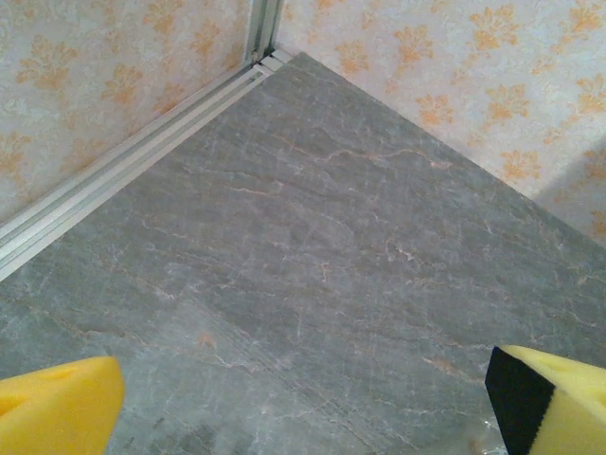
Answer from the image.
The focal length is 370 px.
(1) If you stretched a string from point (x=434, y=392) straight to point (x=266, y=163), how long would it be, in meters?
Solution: 0.310 meters
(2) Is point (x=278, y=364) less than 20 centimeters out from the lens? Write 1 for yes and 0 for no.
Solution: 0
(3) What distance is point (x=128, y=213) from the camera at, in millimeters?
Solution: 379 millimeters
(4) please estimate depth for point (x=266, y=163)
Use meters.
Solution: 0.455 meters
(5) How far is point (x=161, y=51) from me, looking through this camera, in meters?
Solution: 0.439 meters
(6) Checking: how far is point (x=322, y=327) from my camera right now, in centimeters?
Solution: 36.9 centimeters
